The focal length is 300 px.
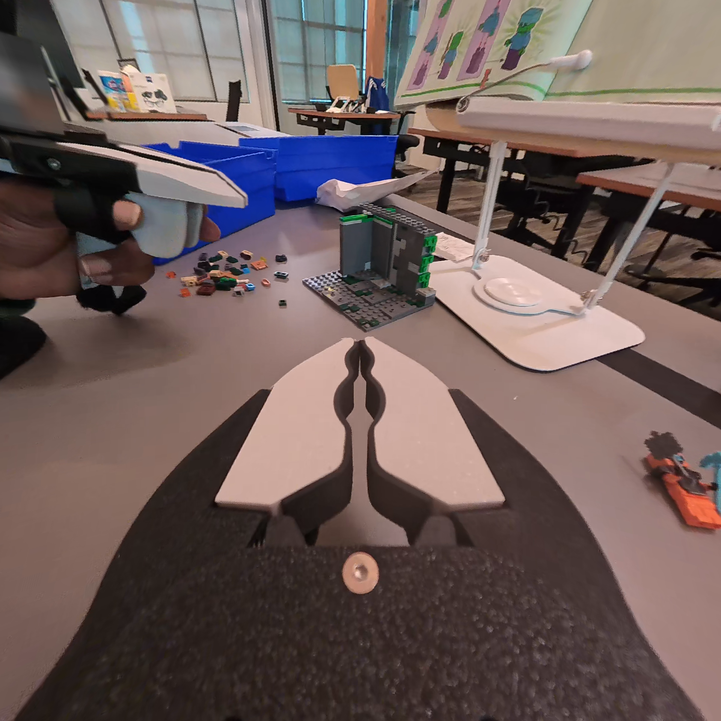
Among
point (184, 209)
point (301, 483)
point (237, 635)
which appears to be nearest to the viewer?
point (237, 635)

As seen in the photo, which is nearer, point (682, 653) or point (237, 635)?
point (237, 635)

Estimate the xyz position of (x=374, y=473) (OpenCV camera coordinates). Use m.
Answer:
(0.003, 0.026, 0.071)

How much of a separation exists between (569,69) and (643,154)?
0.291ft

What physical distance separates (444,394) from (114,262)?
247mm

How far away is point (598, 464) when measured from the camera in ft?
0.64

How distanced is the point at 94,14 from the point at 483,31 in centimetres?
806.6

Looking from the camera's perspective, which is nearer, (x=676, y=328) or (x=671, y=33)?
(x=671, y=33)

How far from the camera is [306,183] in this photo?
597 millimetres

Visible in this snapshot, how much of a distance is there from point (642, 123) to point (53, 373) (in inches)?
18.03

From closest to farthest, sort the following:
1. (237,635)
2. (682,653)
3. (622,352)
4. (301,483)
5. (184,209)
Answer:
(237,635)
(301,483)
(682,653)
(184,209)
(622,352)

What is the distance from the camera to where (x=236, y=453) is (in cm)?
7.5

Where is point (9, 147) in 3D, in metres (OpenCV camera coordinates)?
(-0.173, -0.105, 0.149)

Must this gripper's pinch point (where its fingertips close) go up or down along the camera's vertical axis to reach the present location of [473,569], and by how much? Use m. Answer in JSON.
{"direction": "down", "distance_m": 0.043}

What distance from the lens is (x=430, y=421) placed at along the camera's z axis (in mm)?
84

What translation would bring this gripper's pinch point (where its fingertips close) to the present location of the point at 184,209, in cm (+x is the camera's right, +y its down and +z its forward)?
(-11.2, -8.7, 4.7)

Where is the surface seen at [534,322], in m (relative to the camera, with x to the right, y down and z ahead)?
(0.179, -0.039, 0.311)

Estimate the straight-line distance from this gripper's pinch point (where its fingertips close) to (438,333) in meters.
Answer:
0.17

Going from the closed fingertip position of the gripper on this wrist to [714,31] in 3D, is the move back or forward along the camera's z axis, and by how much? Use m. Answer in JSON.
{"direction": "forward", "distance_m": 0.036}

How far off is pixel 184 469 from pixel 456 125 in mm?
378

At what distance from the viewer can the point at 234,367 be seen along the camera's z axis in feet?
0.82

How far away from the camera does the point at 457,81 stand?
285 millimetres

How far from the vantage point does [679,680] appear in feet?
0.40

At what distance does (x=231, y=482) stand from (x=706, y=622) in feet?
0.70

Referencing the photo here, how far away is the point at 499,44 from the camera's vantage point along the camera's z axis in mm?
255

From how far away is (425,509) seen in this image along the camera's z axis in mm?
65

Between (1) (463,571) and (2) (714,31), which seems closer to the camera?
(1) (463,571)
